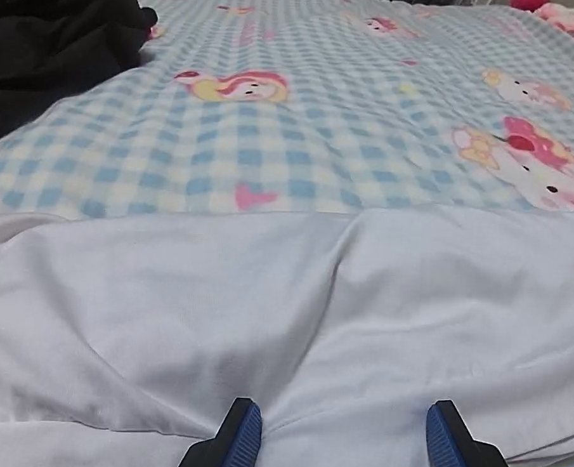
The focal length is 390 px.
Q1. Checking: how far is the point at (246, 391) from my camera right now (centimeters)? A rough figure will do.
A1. 12

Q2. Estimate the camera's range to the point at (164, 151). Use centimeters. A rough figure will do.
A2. 24

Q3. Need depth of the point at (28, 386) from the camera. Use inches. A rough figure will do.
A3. 4

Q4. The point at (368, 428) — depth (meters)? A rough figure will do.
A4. 0.11

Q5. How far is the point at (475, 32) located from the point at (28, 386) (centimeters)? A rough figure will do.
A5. 97

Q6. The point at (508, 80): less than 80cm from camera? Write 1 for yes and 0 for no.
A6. 1

